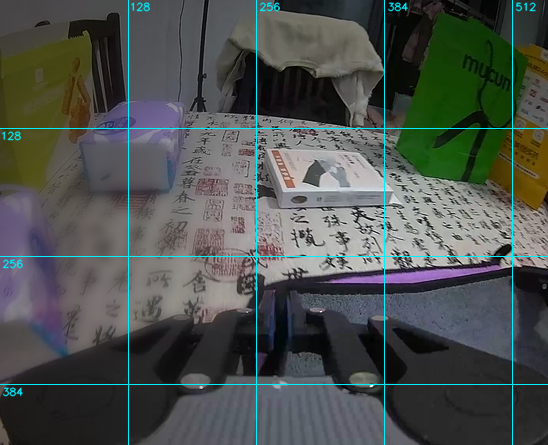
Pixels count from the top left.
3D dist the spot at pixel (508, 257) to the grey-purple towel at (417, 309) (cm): 21
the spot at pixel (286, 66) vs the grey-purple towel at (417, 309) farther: spot at pixel (286, 66)
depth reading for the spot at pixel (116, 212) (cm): 25
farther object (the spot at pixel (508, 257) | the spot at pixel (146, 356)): spot at pixel (508, 257)
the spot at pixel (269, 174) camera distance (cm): 33
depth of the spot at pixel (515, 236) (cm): 31
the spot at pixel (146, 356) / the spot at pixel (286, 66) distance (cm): 117
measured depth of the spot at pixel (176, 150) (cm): 29
